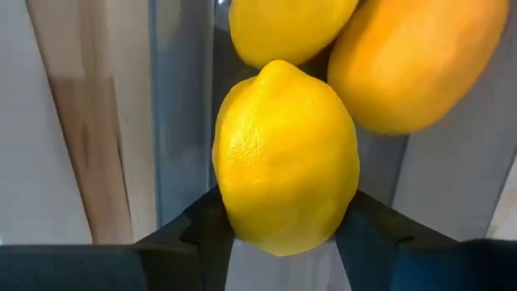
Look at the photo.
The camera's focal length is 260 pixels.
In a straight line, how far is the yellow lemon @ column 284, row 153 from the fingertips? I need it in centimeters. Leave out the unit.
4.0

